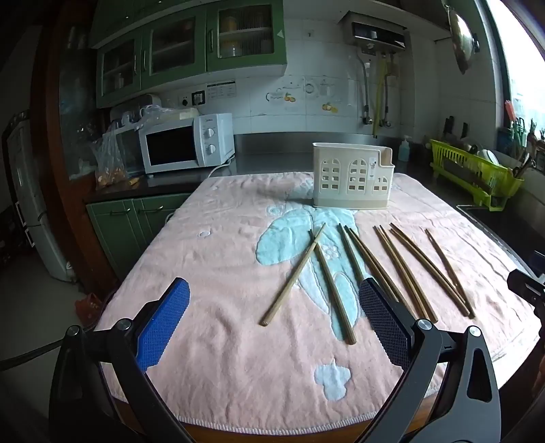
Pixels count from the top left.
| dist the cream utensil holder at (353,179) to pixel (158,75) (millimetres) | 995 |
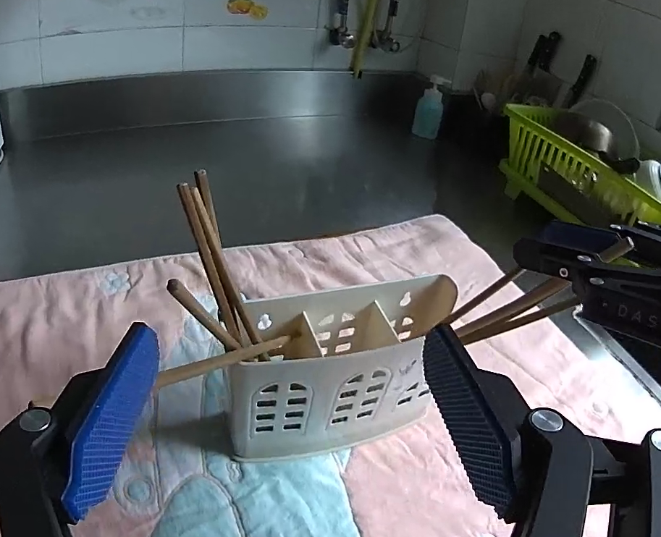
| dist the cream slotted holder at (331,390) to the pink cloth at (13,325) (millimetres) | 370 |
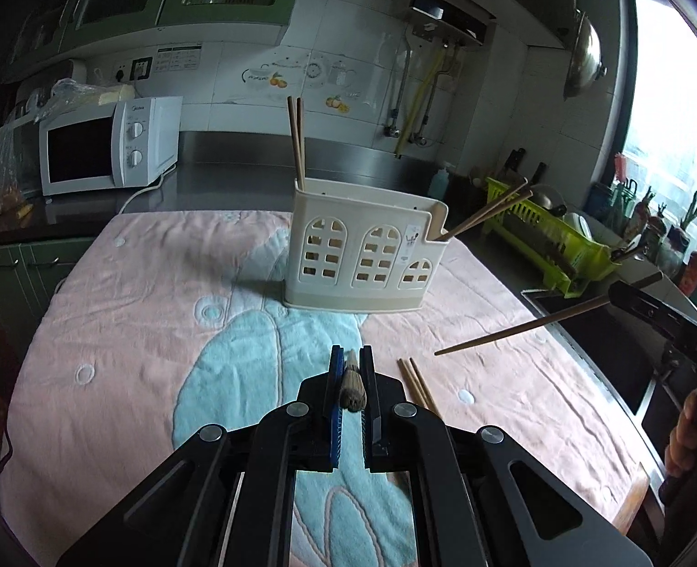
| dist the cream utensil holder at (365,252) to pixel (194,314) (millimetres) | 207 |
